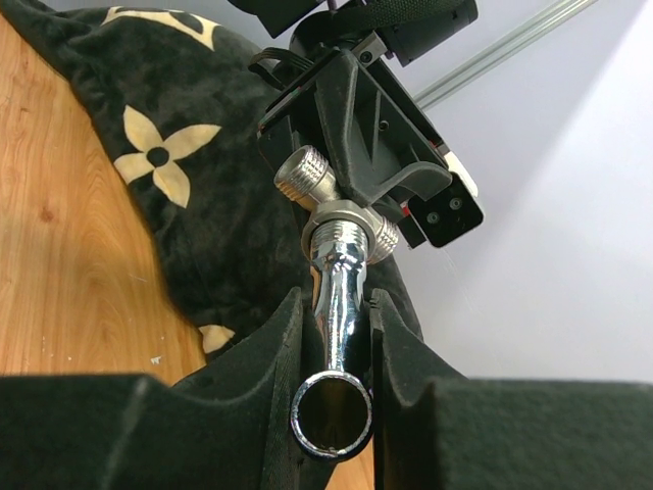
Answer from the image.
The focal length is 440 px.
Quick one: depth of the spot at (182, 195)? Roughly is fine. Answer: Looking through the camera, the spot at (182, 195) is about 54 cm away.
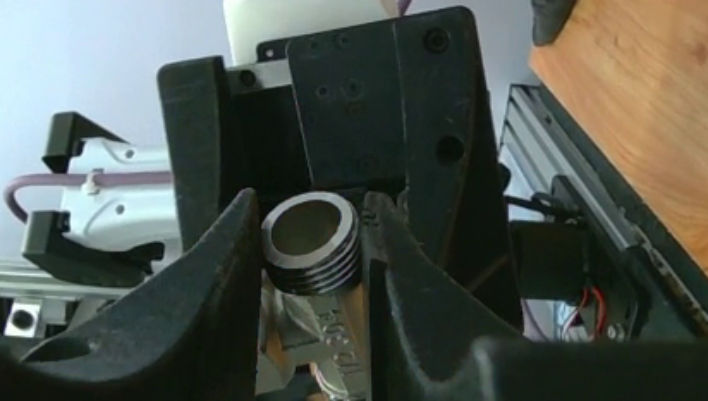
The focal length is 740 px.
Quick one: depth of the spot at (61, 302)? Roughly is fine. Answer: Looking through the camera, the spot at (61, 302) is about 95 cm away.
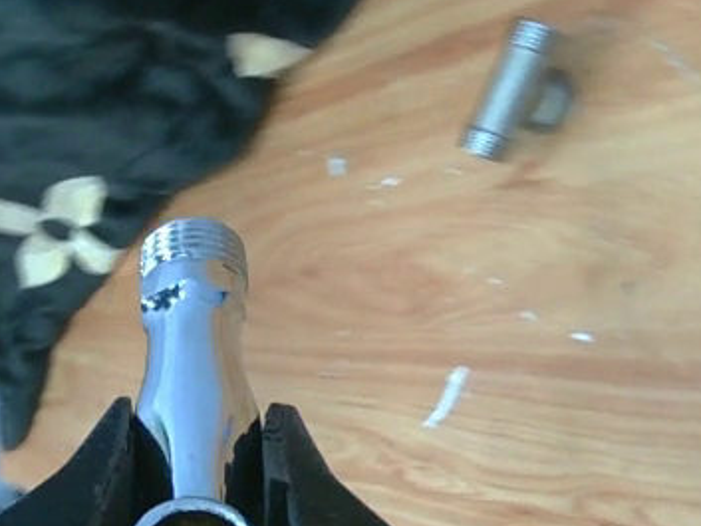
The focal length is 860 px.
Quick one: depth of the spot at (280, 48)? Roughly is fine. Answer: Looking through the camera, the spot at (280, 48) is about 44 cm away.
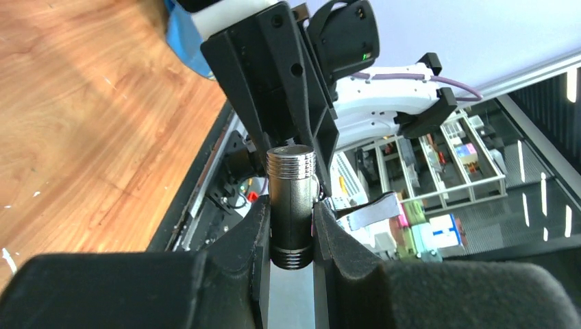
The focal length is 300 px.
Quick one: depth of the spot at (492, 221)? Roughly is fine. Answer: Looking through the camera, the spot at (492, 221) is about 418 cm away.
